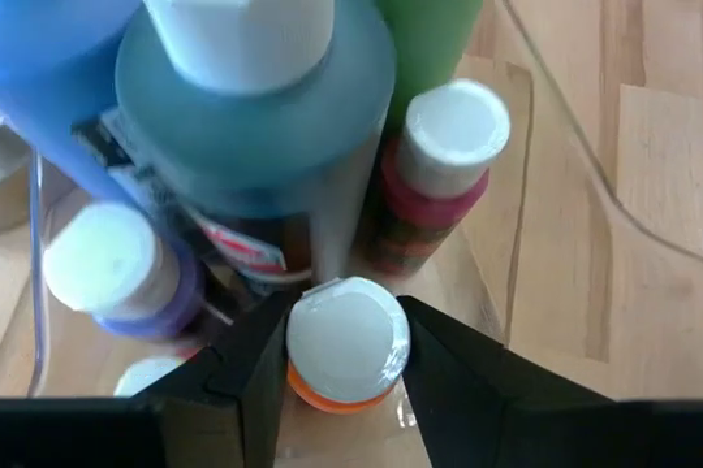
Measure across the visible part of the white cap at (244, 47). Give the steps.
Real size ~ 2.3 cm
Endpoints: (165, 47), (327, 47)
Size in pixels = 327 - 165 = 162 px
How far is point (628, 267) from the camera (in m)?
0.199
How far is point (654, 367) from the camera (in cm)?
18.5
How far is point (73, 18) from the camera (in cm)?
7.4
